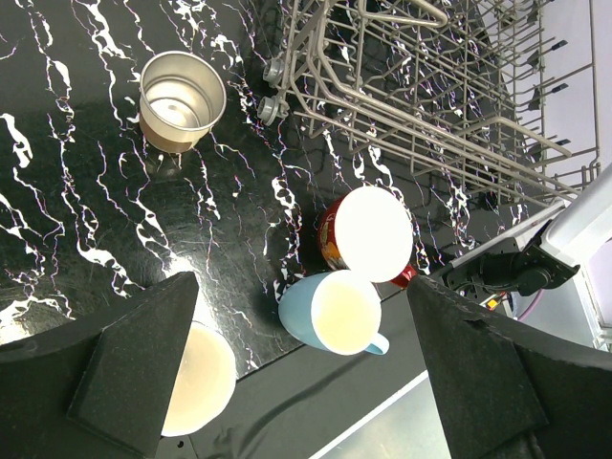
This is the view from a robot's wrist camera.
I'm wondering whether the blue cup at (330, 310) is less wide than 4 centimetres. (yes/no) no
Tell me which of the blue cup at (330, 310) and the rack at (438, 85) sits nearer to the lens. the blue cup
